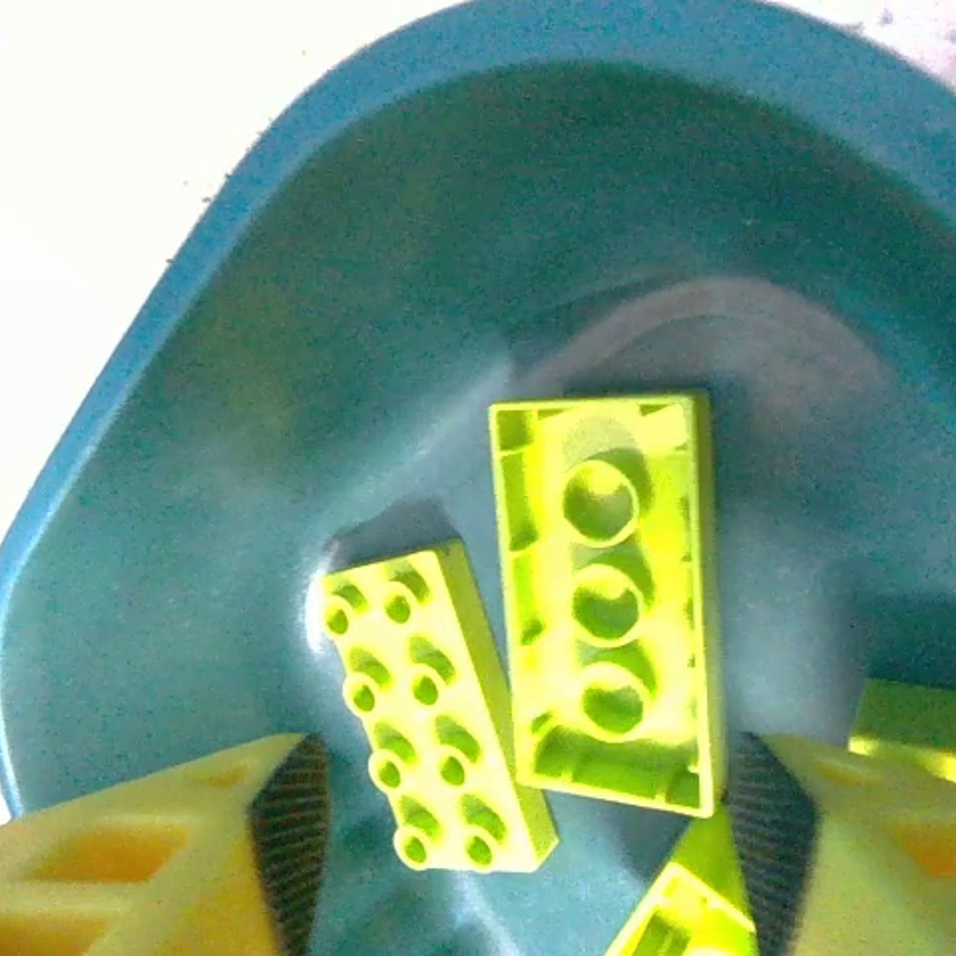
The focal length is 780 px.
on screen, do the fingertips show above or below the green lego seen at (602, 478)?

below

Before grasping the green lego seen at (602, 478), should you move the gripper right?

yep

